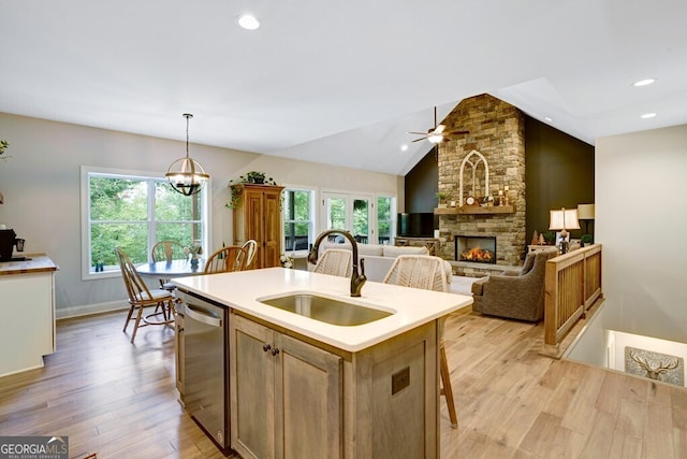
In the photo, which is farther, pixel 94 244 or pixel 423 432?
pixel 94 244

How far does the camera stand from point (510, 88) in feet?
15.1

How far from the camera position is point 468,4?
6.61ft

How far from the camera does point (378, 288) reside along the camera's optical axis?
210 centimetres

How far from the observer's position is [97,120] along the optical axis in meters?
4.36

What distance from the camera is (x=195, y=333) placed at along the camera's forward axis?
2094 millimetres

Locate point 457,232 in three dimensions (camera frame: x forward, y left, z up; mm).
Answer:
(8289, -2781, -78)

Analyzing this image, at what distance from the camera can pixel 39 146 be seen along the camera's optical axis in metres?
4.27

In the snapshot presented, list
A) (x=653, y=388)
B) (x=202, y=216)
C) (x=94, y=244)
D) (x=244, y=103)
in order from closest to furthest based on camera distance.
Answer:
(x=653, y=388), (x=244, y=103), (x=94, y=244), (x=202, y=216)

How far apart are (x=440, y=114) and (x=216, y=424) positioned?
7.65 m

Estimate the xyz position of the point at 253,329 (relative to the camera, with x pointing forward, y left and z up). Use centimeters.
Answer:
(165, 43, -48)

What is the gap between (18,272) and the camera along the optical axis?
116 inches

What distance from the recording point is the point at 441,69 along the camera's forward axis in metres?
2.91

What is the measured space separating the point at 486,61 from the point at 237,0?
193cm

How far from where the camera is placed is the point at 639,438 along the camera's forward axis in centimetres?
209

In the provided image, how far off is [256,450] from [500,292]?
3.76 m

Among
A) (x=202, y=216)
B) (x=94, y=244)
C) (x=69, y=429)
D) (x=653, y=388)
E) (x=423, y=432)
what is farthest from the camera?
(x=202, y=216)

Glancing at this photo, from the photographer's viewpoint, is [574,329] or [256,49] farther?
[574,329]

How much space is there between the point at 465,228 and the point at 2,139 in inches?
322

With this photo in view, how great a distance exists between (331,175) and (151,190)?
12.9 feet

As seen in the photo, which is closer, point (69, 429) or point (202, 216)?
point (69, 429)

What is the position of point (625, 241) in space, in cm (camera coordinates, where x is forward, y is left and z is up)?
(486, -402, -17)

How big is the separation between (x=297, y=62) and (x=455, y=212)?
613cm
